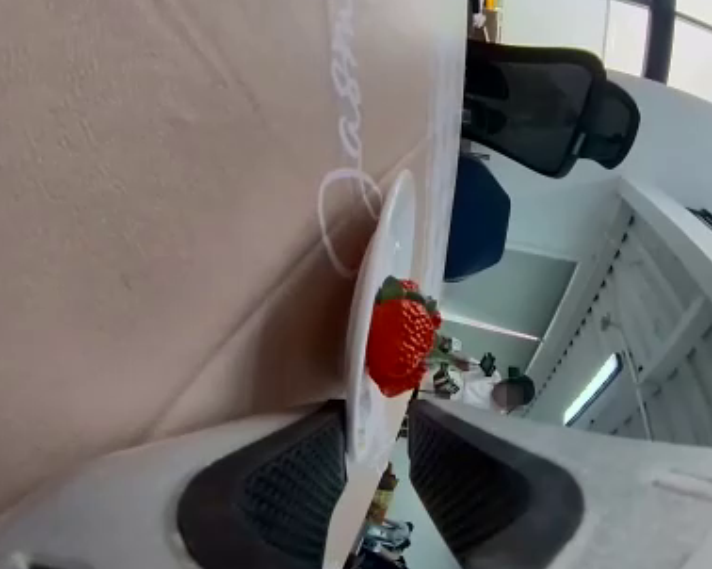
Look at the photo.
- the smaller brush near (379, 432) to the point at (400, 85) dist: can't see any smaller brush
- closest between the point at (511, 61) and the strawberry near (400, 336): the strawberry near (400, 336)
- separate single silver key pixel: separate single silver key not visible
